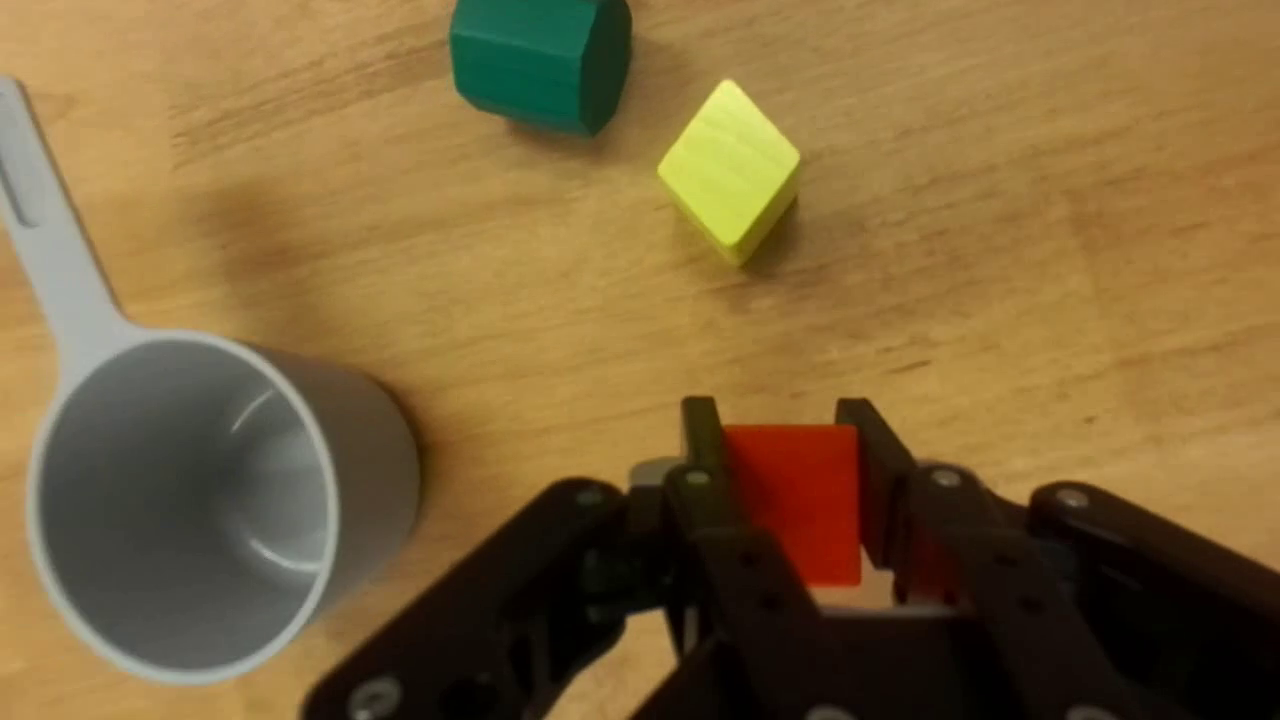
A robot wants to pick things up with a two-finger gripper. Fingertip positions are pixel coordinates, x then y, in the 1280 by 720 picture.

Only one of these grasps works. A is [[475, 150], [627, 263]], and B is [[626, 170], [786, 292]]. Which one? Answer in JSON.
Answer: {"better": "B", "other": "misses"}

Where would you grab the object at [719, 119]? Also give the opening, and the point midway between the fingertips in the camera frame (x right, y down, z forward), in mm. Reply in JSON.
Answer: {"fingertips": [[667, 133], [807, 250]], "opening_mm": 51, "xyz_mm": [26, -48, 203]}

